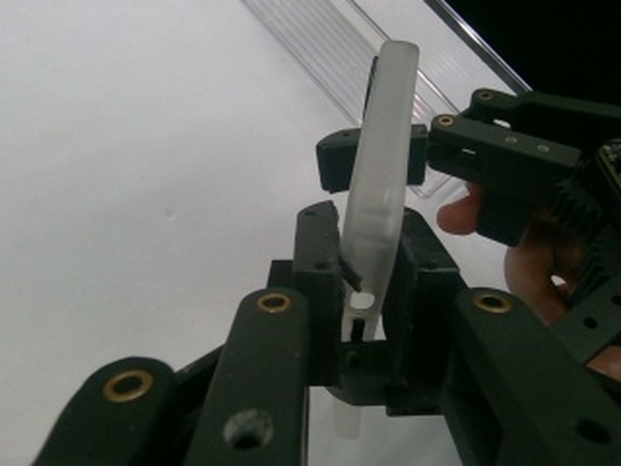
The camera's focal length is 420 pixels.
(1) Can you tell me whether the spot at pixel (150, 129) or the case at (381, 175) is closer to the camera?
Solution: The case at (381, 175) sits closer.
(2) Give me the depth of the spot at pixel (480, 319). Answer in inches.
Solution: Estimated at 2.6 in.
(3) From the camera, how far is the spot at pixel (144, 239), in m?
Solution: That's 0.234 m.
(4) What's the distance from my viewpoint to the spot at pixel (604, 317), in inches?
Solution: It's roughly 4.2 in from the lens.
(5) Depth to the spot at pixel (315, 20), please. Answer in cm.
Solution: 38.0 cm or so.
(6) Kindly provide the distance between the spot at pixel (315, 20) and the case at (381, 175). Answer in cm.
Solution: That's roughly 34.6 cm.
